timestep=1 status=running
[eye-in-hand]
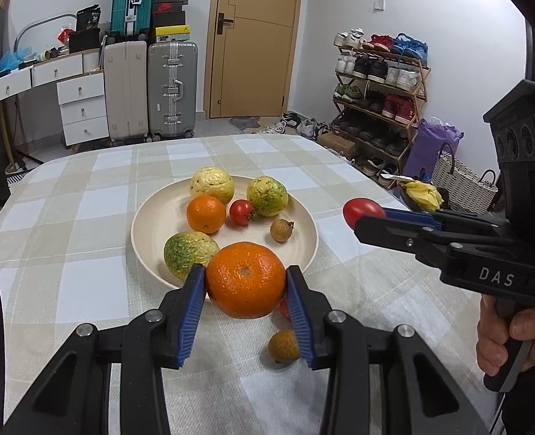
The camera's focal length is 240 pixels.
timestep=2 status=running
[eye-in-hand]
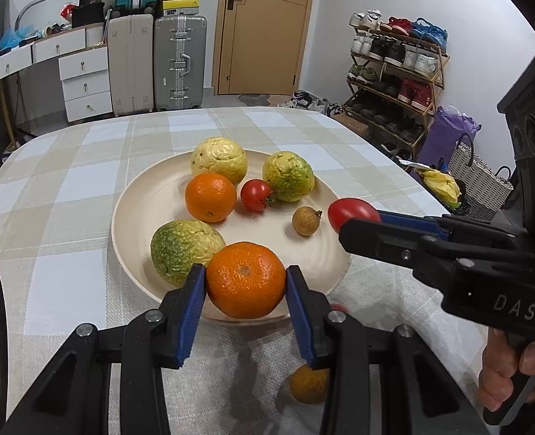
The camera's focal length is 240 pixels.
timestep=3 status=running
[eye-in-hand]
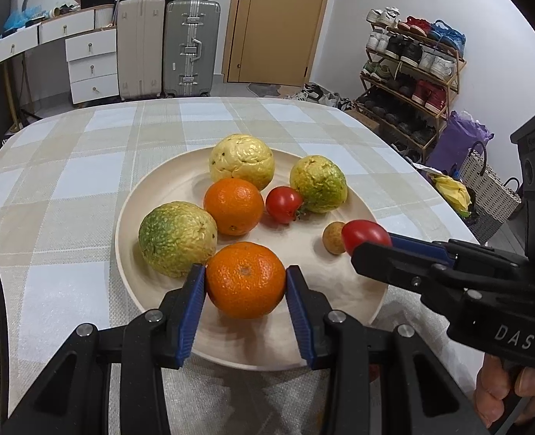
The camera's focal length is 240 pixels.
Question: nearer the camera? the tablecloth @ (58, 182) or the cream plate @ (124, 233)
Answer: The cream plate

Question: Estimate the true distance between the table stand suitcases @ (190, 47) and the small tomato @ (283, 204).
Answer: ~1485mm

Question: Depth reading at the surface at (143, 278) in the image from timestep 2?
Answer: ~135mm

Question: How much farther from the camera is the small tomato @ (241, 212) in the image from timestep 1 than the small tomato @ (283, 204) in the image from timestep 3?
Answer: 85mm

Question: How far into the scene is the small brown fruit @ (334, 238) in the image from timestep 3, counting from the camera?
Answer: ~169mm

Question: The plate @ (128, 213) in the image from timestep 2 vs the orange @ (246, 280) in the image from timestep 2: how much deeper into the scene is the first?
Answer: ~64mm

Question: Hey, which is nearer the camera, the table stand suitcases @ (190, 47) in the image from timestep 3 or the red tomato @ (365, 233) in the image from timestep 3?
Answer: The red tomato

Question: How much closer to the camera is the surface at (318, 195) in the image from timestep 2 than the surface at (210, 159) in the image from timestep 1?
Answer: 181mm

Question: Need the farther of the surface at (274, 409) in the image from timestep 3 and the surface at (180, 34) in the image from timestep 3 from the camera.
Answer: The surface at (180, 34) in the image from timestep 3

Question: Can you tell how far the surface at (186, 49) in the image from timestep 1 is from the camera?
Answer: ~1205mm

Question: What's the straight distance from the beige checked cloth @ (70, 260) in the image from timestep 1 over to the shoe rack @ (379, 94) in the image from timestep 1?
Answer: ~1763mm

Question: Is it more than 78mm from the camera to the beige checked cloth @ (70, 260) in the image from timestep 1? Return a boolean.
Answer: True

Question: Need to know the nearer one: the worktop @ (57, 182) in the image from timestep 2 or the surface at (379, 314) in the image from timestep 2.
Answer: The surface at (379, 314) in the image from timestep 2

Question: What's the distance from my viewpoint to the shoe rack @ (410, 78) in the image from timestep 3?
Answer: ~1121mm

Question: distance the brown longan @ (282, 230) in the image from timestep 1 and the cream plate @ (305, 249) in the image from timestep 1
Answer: ~33mm

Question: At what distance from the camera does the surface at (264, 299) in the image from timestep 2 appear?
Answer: ~105mm

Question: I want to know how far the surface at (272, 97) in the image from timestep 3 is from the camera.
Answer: ~1773mm

